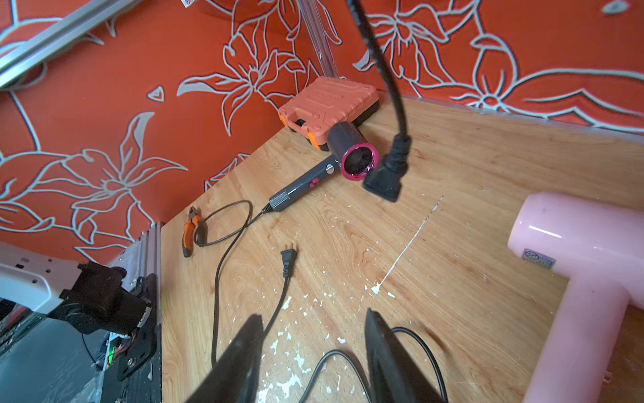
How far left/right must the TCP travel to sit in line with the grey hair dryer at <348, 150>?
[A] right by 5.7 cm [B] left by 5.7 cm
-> A
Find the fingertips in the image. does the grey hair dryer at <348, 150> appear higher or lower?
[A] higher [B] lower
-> A
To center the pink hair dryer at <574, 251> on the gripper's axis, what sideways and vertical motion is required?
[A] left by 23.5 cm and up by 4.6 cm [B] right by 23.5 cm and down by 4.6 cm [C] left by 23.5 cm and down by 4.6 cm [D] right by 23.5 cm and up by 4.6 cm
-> B
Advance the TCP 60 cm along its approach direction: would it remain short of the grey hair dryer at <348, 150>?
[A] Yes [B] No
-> B
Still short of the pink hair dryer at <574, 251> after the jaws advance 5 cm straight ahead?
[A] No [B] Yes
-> B
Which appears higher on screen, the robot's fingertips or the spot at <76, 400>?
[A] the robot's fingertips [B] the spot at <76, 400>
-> A
